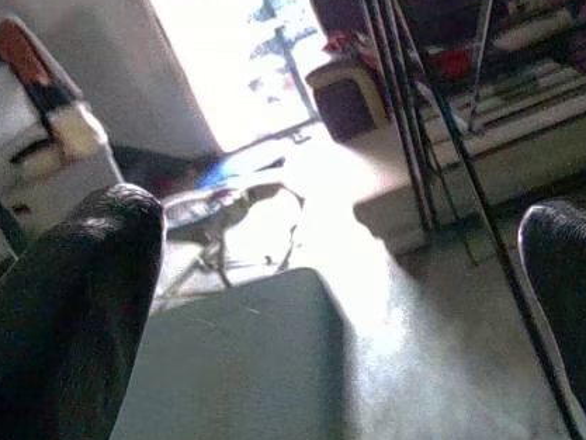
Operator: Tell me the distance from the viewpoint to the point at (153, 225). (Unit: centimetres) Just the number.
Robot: 9.7
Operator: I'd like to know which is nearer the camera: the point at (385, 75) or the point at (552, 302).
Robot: point at (552, 302)
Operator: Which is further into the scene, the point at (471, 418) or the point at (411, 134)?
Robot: point at (411, 134)
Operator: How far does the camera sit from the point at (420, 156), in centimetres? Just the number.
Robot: 133.0
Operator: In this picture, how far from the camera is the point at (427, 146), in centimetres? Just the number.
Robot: 130.5
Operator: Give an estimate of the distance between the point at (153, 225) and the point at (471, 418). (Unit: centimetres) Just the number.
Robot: 110.2
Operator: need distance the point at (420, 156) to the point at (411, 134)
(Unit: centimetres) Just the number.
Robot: 7.5
